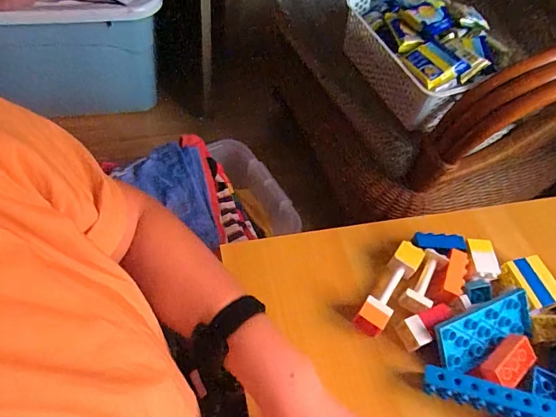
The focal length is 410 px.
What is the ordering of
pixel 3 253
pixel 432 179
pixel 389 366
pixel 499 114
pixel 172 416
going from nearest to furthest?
pixel 3 253 < pixel 172 416 < pixel 389 366 < pixel 499 114 < pixel 432 179

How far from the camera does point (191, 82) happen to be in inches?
48.83

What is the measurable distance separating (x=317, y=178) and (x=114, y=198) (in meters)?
0.81

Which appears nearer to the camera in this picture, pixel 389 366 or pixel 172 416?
pixel 172 416

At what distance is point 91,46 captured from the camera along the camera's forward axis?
1045 mm

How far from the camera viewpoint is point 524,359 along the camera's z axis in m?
0.48

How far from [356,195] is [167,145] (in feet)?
1.38

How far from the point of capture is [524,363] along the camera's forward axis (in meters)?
0.48

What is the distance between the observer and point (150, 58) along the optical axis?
112.7 cm

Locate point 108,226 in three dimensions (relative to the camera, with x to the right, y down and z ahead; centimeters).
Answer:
(-12.5, 1.3, 29.7)

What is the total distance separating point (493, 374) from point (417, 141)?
1.537ft

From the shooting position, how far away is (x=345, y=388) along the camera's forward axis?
1.559ft

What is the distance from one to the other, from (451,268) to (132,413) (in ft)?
1.42

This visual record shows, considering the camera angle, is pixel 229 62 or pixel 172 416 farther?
pixel 229 62

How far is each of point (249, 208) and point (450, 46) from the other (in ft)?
1.79

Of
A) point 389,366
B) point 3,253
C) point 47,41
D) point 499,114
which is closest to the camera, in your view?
point 3,253

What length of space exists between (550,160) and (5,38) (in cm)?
135.8

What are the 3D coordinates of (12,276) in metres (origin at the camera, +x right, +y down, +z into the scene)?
(-0.132, 0.034, 0.198)

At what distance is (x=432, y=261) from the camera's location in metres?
0.54

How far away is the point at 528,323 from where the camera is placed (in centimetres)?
51.3

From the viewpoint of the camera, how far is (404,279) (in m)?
0.53

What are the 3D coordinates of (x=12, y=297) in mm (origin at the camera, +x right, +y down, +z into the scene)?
(-129, 43, 193)

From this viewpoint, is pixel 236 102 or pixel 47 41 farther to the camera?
pixel 236 102
